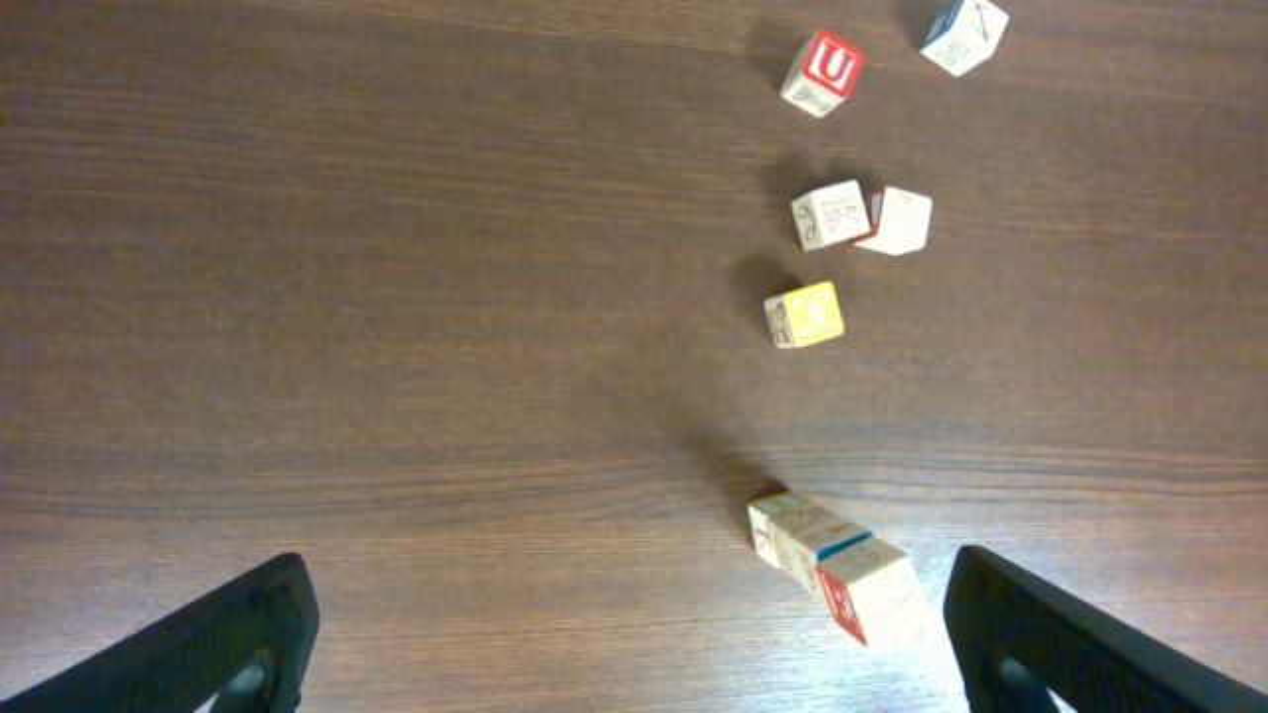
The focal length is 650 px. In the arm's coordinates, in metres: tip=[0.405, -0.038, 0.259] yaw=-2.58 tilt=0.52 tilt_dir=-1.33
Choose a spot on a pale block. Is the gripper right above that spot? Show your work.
Pale block: pixel (829, 210)
Spot straight below the gripper: (548, 435)
Gap right in the picture: about 0.155 m
Gap up in the picture: about 0.127 m
Picture right, in the arm's axes = (cos(yaw), sin(yaw)) = (cos(-2.58), sin(-2.58)) = (-0.846, -0.533)
Picture up, in the arm's axes = (-sin(yaw), cos(yaw)) = (0.533, -0.846)
Move = gap right * picture right + gap up * picture up = 0.155 * (-0.846, -0.533) + 0.127 * (0.533, -0.846) = (-0.063, -0.190) m
Goal = tip + move = (0.405, -0.038) + (-0.063, -0.190) = (0.342, -0.228) m
Length of the move = sqrt((-0.063)^2 + (-0.190)^2) = 0.200 m
Lined up (within 0.02 m)? 0.200 >= 0.02, so no
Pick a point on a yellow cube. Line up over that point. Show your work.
Yellow cube: pixel (803, 309)
Spot straight below the gripper: (548, 435)
Gap right in the picture: about 0.138 m
Gap up in the picture: about 0.071 m
Picture right, in the arm's axes = (cos(yaw), sin(yaw)) = (cos(-2.58), sin(-2.58)) = (-0.846, -0.533)
Picture up, in the arm's axes = (-sin(yaw), cos(yaw)) = (0.533, -0.846)
Move = gap right * picture right + gap up * picture up = 0.138 * (-0.846, -0.533) + 0.071 * (0.533, -0.846) = (-0.079, -0.134) m
Goal = tip + move = (0.405, -0.038) + (-0.079, -0.134) = (0.326, -0.172) m
Length of the move = sqrt((-0.079)^2 + (-0.134)^2) = 0.156 m
Lined up before moving (within 0.02 m)? 0.156 >= 0.02, so no
